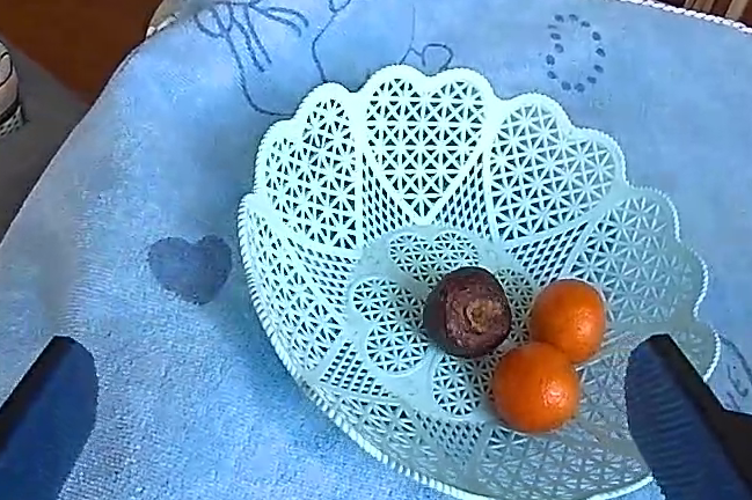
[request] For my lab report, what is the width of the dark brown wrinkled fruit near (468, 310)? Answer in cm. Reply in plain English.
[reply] The width of the dark brown wrinkled fruit near (468, 310) is 3.8 cm.
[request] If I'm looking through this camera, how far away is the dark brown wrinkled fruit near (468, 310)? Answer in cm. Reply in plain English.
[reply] The camera is separated from the dark brown wrinkled fruit near (468, 310) by 29.3 cm.
